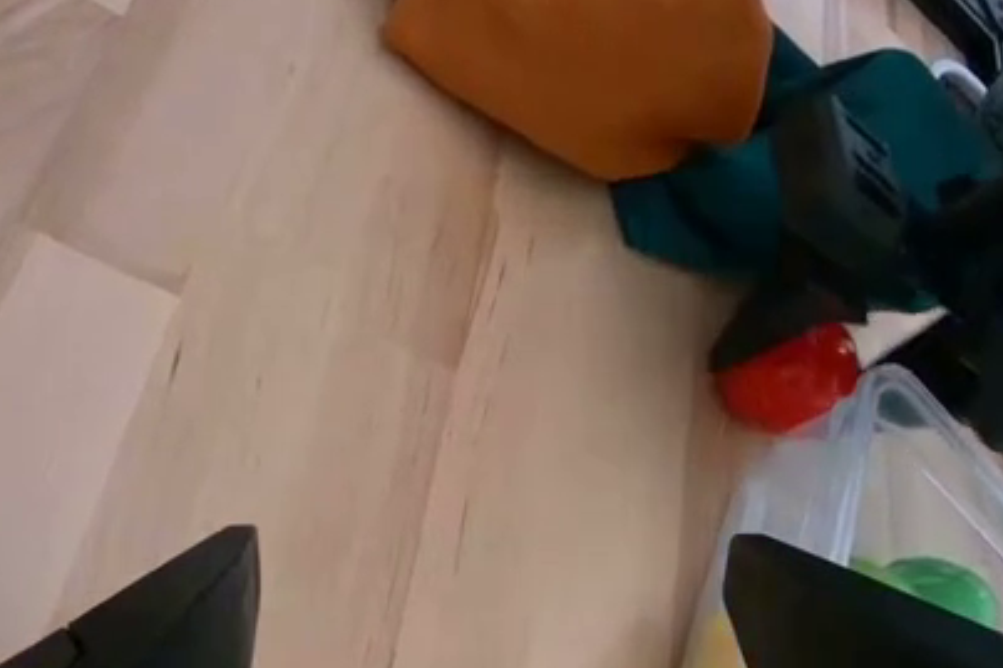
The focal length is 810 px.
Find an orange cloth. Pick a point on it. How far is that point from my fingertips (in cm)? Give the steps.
Where the fingertips would meet: pixel (496, 570), depth ~ 10.9 cm
Orange cloth: pixel (609, 63), depth ~ 29.0 cm
Forward = object depth - fingertip depth = 29.0 - 10.9 = 18.1 cm
Right of the fingertips ~ 5.9 cm
Down from the fingertips ~ -15.2 cm
Straight-line distance = sqrt(forward**2 + right**2 + down**2) = sqrt(18.1**2 + 5.9**2 + (-15.2)**2) = 24.4 cm
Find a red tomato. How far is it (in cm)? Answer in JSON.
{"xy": [785, 386], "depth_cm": 32.6}
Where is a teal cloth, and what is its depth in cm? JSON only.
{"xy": [698, 212], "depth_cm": 34.6}
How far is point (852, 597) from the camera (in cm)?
8.7
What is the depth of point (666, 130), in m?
0.313
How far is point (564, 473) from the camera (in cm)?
29.2
